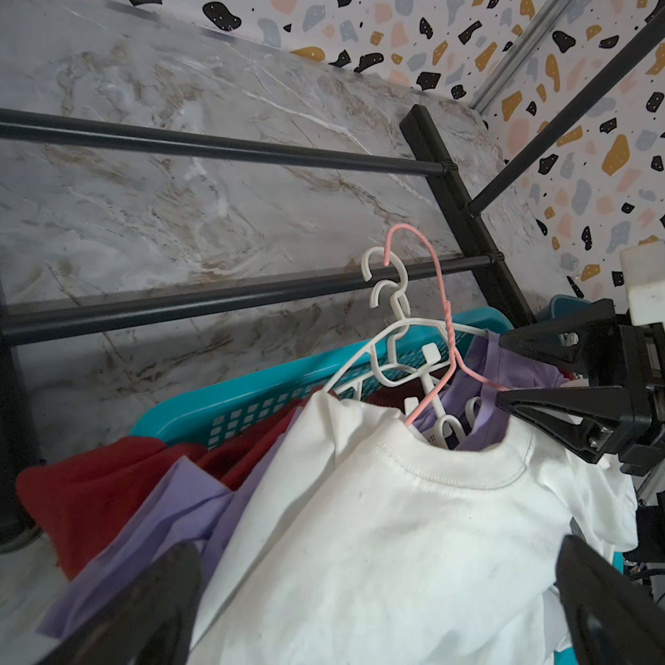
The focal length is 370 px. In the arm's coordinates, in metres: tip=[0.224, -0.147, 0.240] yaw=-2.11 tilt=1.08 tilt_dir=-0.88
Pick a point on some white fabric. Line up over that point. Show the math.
White fabric: pixel (390, 555)
Spot straight below the gripper: (271, 564)
Gap right in the picture ≈ 0.057 m
Gap up in the picture ≈ 0.004 m
Picture right, in the arm's axes = (cos(yaw), sin(yaw)) = (cos(-2.11), sin(-2.11)) = (-0.513, -0.858)
Picture up, in the arm's axes = (-sin(yaw), cos(yaw)) = (0.858, -0.513)
Move = gap right × picture right + gap up × picture up = 0.057 × (-0.513, -0.858) + 0.004 × (0.858, -0.513) = (-0.026, -0.051) m
New position = tip + move = (0.224, -0.147) + (-0.026, -0.051) = (0.198, -0.198) m
Distance to move = √((-0.026)² + (-0.051)²) = 0.057 m
Lined up to begin with (within 0.02 m)? 0.057 ≥ 0.02, so no
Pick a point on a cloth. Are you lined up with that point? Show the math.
Cloth: pixel (497, 363)
Spot straight below the gripper: (271, 564)
Gap right in the picture ≈ 0.170 m
Gap up in the picture ≈ 0.136 m
Picture right, in the arm's axes = (cos(yaw), sin(yaw)) = (cos(-2.11), sin(-2.11)) = (-0.513, -0.858)
Picture up, in the arm's axes = (-sin(yaw), cos(yaw)) = (0.858, -0.513)
Move = gap right × picture right + gap up × picture up = 0.170 × (-0.513, -0.858) + 0.136 × (0.858, -0.513) = (0.029, -0.216) m
New position = tip + move = (0.224, -0.147) + (0.029, -0.216) = (0.253, -0.363) m
Distance to move = √(0.029² + (-0.216)²) = 0.218 m
Lined up (within 0.02 m)? 0.218 ≥ 0.02, so no
